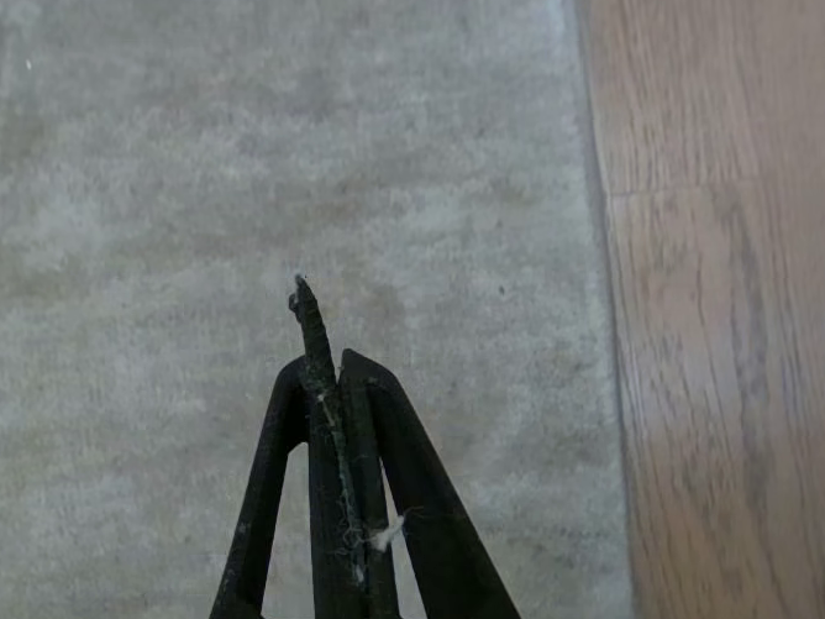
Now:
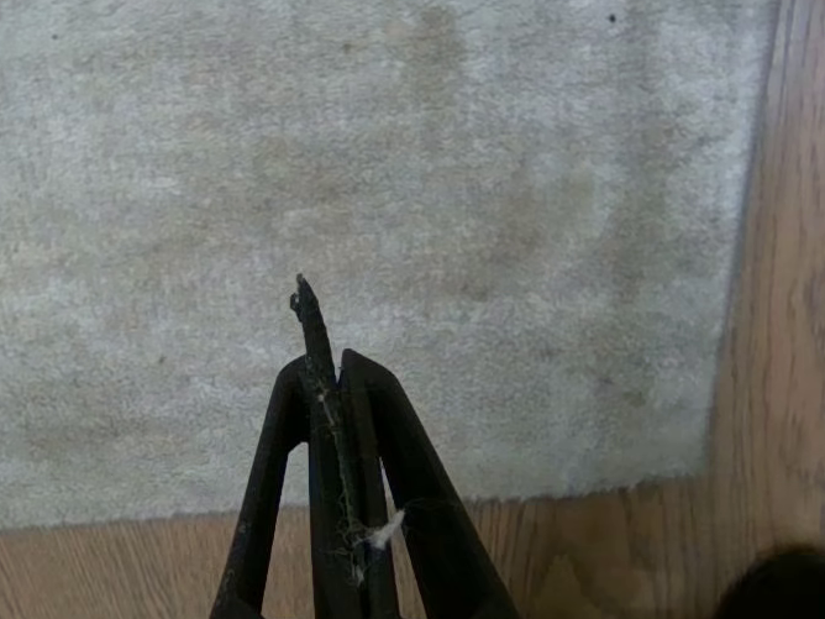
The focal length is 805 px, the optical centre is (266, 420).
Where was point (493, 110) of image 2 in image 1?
[428, 350]
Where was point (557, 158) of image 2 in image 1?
[478, 381]
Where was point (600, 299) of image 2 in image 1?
[524, 481]
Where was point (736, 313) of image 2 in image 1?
[634, 496]
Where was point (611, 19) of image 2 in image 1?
[501, 290]
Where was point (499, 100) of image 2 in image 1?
[431, 343]
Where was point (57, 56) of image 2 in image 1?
[124, 317]
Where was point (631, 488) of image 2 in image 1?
out of view
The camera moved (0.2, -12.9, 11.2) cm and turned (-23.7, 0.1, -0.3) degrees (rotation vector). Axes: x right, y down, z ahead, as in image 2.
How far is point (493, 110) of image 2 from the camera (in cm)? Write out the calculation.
In image 1: (428, 350)
Lens distortion: small
Corrected for the turn = (428, 350) rotated by (23.7, -0.1, 0.3) degrees = (450, -19)
Parallax in y = -19 - 110 = -129 px
Pixels from centre = -19 - 420 = -439 px
Depth = (focal length · move down - pixels from centre · move ahead) / parallax = (805 · (-12.9) - (-439) · 11.2) / (-129) = (-10384.5 - (-4916.8)) / (-129) = -5467.7 / (-129) = 42.4 cm
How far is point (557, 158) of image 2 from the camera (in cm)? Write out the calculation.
In image 1: (478, 381)
Lens distortion: small
Corrected for the turn = (478, 381) rotated by (23.7, -0.1, 0.3) degrees = (502, 21)
Parallax in y = 21 - 158 = -137 px
Pixels from centre = 21 - 420 = -399 px
Depth = (focal length · move down - pixels from centre · move ahead) / parallax = (805 · (-12.9) - (-399) · 11.2) / (-137) = (-10384.5 - (-4468.8)) / (-137) = -5915.7 / (-137) = 43.2 cm
